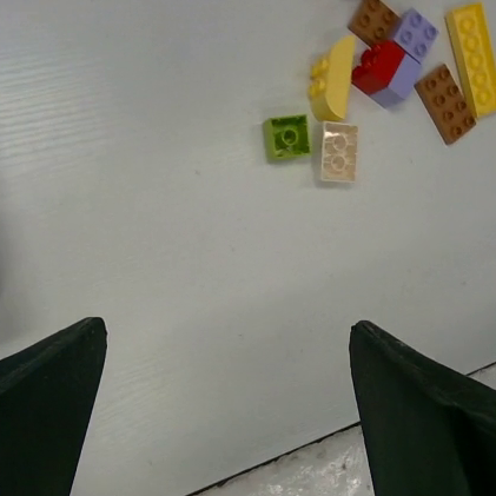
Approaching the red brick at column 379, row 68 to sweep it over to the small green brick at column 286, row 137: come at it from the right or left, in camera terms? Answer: Right.
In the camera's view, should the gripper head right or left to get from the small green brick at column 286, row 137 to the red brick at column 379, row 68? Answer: Right.
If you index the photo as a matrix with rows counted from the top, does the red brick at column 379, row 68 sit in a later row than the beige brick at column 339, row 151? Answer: No.
